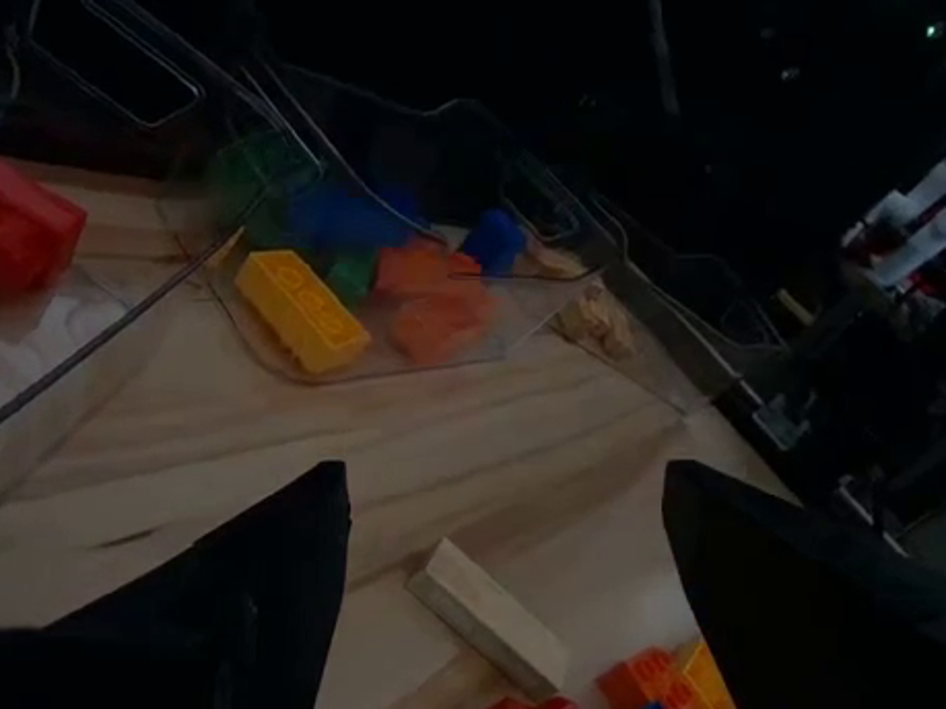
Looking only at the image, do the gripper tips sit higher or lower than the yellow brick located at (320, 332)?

lower

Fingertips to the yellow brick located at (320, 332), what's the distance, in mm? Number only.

236

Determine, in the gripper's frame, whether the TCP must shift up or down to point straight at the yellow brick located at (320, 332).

down

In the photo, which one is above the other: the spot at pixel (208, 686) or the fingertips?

the fingertips

